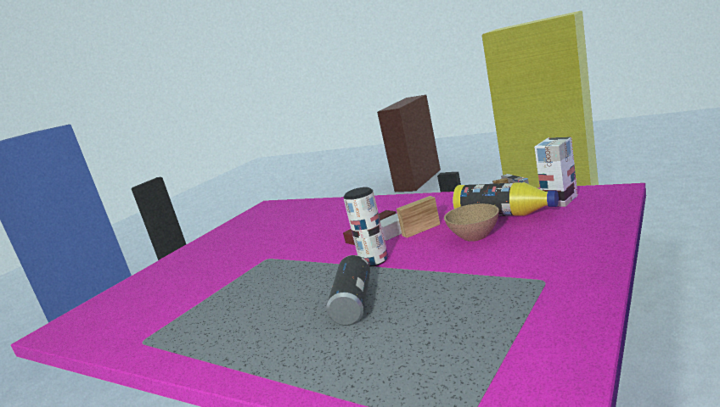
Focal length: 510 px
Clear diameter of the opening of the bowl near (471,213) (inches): 3.6 inches
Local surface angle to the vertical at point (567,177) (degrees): 0 degrees
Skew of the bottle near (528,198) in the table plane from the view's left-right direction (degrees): 33 degrees
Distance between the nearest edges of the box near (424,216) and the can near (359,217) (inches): 2.9 inches
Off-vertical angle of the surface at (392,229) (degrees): 0 degrees
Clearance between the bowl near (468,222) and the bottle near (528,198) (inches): 0.9 inches
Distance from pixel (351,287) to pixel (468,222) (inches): 12.6 inches
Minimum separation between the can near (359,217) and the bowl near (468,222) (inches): 4.4 inches
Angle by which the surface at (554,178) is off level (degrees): 90 degrees
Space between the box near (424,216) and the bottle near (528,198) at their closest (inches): 1.3 inches
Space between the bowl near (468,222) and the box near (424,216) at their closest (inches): 2.2 inches
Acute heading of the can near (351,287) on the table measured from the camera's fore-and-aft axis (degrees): 10 degrees
